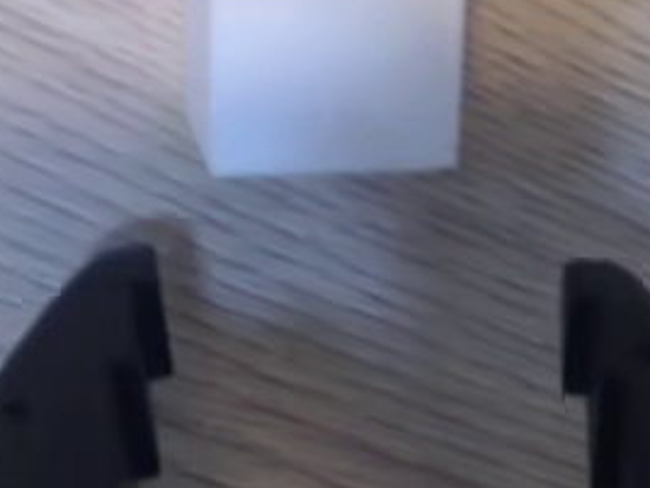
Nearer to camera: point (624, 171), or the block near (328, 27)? block near (328, 27)
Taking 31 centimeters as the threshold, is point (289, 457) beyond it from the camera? No.
